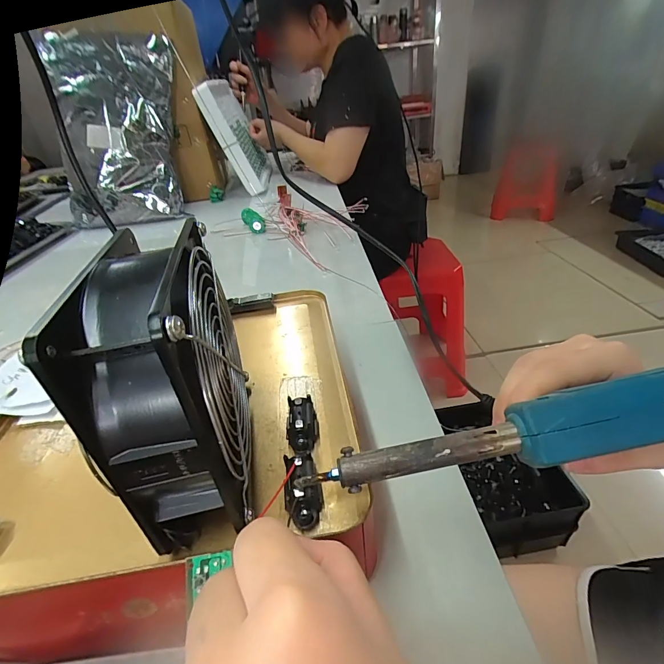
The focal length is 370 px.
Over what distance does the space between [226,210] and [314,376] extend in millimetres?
746

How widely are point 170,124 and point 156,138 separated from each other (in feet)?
0.181

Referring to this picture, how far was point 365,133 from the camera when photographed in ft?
2.906

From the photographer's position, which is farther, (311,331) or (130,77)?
(130,77)

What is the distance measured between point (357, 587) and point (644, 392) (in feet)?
0.453

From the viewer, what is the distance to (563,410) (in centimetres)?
15.7

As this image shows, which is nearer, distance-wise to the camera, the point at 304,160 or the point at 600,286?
the point at 304,160

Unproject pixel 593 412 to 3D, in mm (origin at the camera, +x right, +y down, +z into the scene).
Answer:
(108, 33, 154)

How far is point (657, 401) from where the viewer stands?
6.00 inches

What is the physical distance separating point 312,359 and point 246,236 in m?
0.499

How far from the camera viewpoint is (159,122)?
30.76 inches

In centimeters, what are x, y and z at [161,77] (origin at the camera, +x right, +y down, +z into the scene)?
(-34.9, -51.9, 76.1)

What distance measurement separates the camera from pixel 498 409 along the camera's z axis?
8.40 inches

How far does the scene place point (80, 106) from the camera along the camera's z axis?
0.762 m

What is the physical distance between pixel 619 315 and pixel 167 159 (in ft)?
6.493

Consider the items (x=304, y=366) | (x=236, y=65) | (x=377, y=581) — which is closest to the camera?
(x=377, y=581)

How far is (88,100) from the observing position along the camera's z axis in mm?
755

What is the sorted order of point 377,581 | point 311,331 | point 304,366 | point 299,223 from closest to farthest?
point 377,581
point 304,366
point 311,331
point 299,223

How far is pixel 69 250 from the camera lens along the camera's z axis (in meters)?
0.766

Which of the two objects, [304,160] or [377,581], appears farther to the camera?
[304,160]

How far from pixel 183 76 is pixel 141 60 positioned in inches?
3.14

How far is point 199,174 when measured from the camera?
889 millimetres

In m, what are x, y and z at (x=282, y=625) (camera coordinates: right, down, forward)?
(-0.011, 0.064, 0.081)
